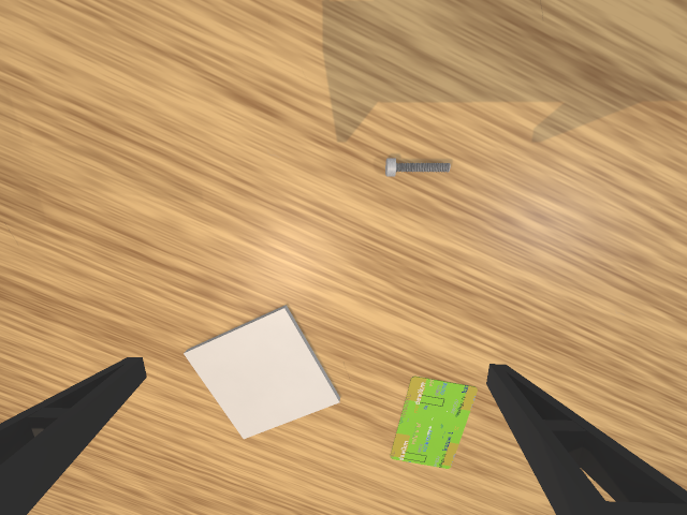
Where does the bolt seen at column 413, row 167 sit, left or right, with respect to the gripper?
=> To line up with the bolt seen at column 413, row 167, the gripper must shift right.
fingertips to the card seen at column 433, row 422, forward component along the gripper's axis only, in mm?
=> Depth-wise, along the approach, the card seen at column 433, row 422 lies in front of the fingers by 145 millimeters.
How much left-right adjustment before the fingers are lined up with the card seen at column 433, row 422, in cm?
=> Lining my fingers up with the card seen at column 433, row 422 takes a sideways move of 7.7 centimeters right.
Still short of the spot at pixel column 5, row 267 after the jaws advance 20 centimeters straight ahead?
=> No.
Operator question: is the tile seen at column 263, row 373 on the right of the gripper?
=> No.
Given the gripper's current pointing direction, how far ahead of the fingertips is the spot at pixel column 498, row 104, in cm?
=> The fingertips would come level with the spot at pixel column 498, row 104 after a forward move of 15.2 centimeters.
